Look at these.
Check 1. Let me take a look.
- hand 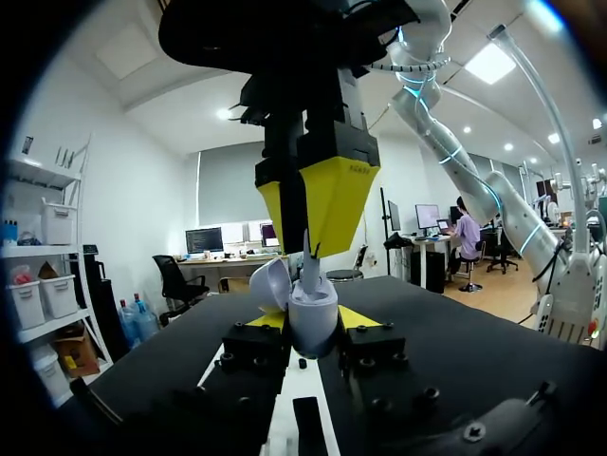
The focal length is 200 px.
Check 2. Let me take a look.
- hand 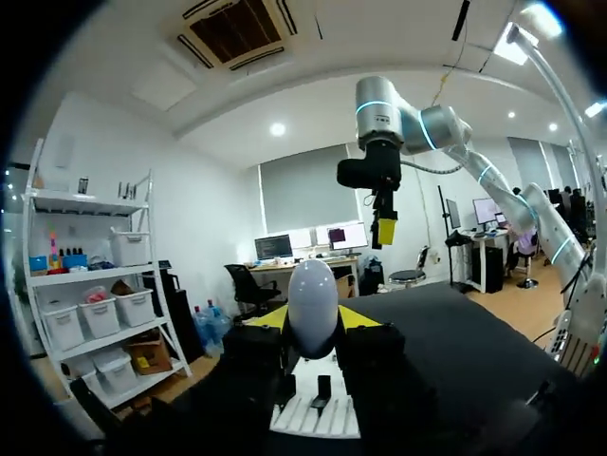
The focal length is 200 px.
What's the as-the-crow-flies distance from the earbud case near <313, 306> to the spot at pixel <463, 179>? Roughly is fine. Roughly 3.4 metres in a straight line.
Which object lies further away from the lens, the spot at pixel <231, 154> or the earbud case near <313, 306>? It's the spot at pixel <231, 154>.
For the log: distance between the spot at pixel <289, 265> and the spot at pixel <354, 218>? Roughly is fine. Looks like 1.2 metres.
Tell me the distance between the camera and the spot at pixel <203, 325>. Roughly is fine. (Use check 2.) Its depth is about 1.6 metres.
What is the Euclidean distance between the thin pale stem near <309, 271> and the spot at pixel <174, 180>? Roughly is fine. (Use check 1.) Looks like 3.3 metres.
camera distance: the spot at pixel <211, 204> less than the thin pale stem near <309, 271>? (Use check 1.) Nope
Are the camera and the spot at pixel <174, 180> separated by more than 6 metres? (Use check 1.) Nope
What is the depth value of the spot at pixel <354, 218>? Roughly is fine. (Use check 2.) I'd estimate 2.9 metres.
